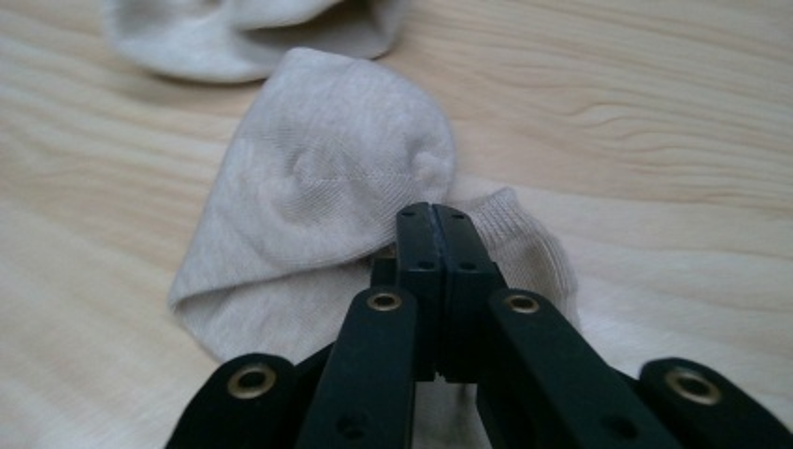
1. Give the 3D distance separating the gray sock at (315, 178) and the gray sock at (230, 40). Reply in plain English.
I'd say 67 mm.
